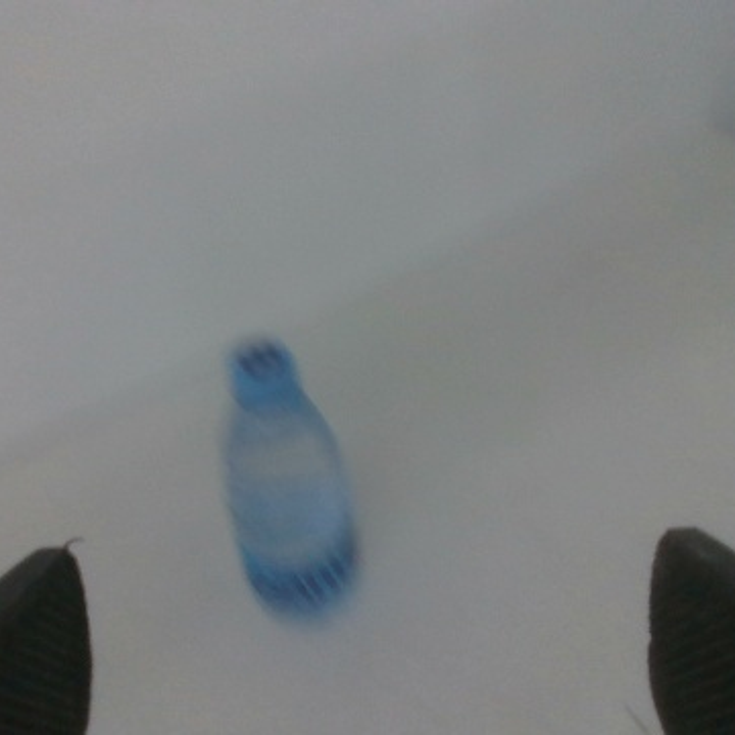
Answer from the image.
the bottle at <288, 568> left/right of gripper:
left
remaining gripper advance to the bottle at <288, 568> (m):
0.289
